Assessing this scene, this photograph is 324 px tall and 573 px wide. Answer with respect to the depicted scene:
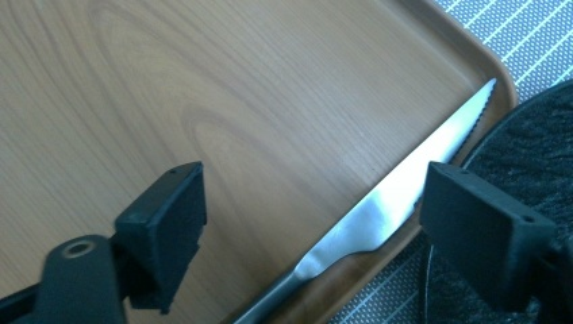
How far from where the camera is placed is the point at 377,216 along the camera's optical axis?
5.33 inches

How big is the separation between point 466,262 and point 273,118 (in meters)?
0.103

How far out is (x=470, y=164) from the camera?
0.395 ft

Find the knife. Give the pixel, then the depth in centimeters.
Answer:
(399, 203), 13.6 centimeters

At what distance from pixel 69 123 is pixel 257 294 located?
5.22 inches

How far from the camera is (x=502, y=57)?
149 mm

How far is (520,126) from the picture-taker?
0.402 feet

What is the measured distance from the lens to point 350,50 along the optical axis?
0.152 metres

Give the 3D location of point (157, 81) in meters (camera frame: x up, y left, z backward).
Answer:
(0.043, 0.068, -0.156)

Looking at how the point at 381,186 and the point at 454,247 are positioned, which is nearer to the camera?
the point at 454,247

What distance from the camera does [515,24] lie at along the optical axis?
15.2 centimetres

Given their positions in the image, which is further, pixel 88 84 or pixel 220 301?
pixel 88 84

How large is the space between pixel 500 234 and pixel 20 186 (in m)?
0.206

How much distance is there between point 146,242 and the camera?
6.3cm

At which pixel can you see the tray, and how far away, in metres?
(203, 101), 0.152 metres

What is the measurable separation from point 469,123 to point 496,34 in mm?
56

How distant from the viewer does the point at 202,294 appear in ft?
0.453

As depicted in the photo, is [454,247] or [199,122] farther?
[199,122]

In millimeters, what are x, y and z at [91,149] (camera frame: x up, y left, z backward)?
(6, 102, -153)
